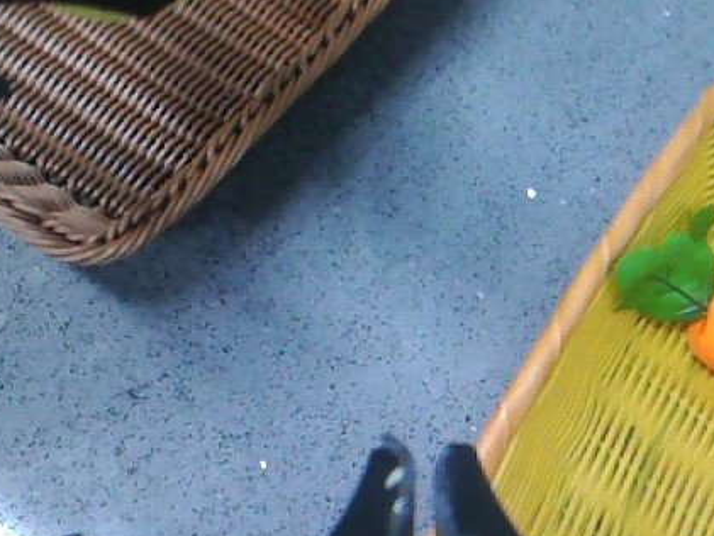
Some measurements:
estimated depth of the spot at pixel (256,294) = 41.7 centimeters
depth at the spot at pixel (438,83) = 47.5 centimeters
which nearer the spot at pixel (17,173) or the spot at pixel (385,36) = The spot at pixel (17,173)
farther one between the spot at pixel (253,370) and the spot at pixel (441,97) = The spot at pixel (441,97)
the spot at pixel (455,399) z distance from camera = 39.4 centimeters
